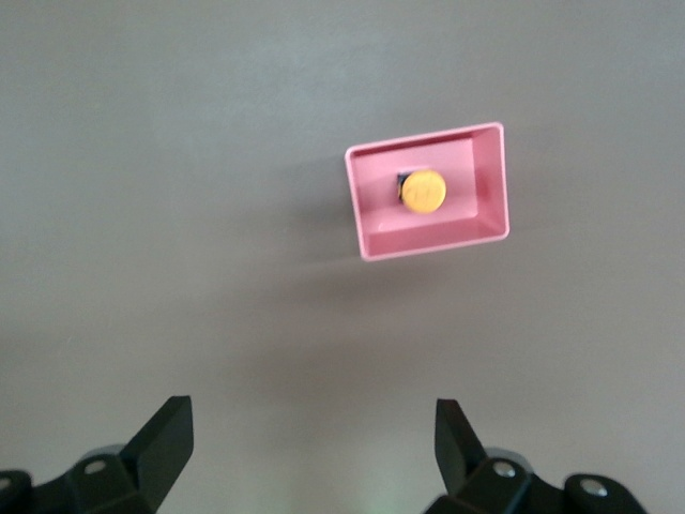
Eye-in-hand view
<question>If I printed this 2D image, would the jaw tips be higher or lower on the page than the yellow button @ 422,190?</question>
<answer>lower</answer>
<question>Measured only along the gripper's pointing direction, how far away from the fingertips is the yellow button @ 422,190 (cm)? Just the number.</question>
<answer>22.2</answer>
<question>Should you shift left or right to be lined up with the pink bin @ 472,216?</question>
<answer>right</answer>
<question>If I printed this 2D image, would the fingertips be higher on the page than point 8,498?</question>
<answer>yes</answer>
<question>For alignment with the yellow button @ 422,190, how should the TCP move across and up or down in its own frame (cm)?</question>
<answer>right: 8.2 / up: 9.7</answer>
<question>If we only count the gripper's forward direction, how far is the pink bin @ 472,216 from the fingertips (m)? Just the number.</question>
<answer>0.307</answer>
